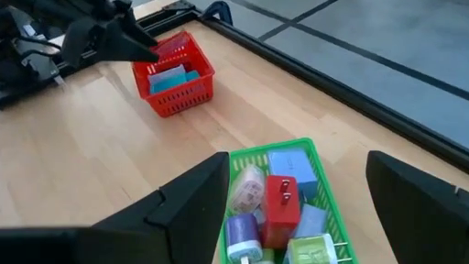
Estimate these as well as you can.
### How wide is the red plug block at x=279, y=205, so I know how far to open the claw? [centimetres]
~3.0cm

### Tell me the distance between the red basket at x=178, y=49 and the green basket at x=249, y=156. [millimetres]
~303mm

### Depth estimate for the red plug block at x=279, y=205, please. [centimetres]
~25.5cm

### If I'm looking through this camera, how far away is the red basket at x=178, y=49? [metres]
~0.545m

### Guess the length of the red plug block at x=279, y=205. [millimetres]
~67mm

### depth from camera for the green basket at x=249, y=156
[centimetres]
~33.8cm

